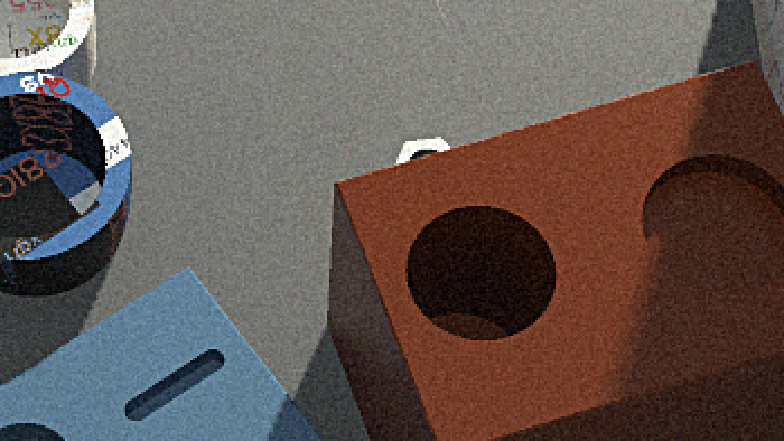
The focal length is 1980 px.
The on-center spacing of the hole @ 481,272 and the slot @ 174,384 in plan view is 0.055 meters.
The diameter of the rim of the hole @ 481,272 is 0.026 meters.
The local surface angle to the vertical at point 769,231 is 90 deg.
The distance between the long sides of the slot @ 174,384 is 0.005 meters.
